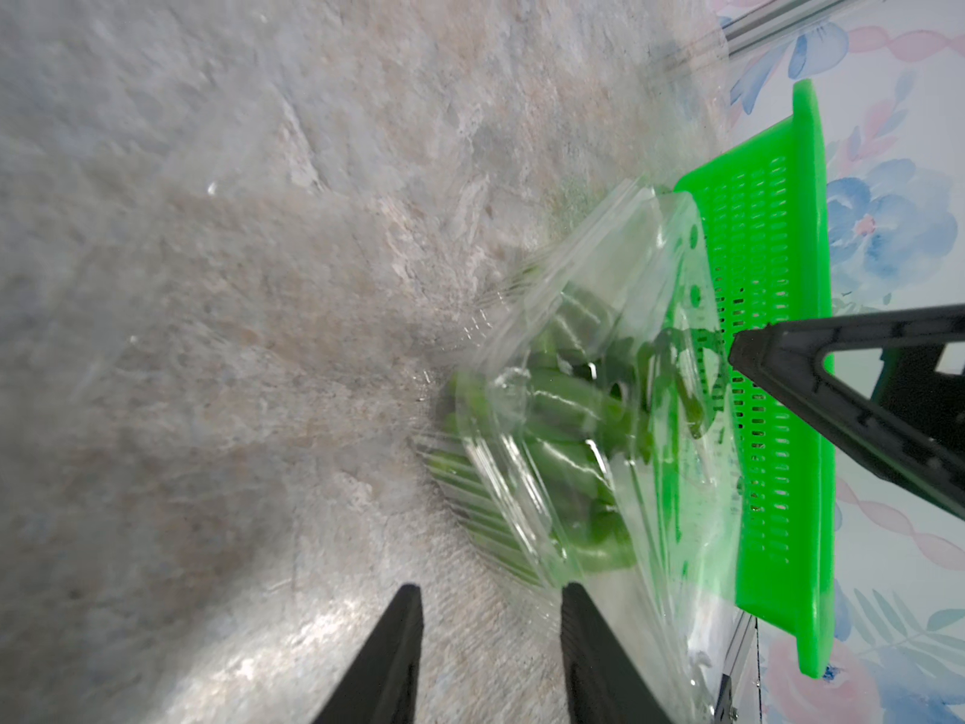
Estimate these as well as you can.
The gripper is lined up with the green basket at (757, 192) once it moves 17.9 centimetres to the right and 6.4 centimetres up.
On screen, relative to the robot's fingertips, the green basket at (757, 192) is higher.
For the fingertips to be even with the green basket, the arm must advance 23.1 centimetres.
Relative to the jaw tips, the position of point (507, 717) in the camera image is lower.
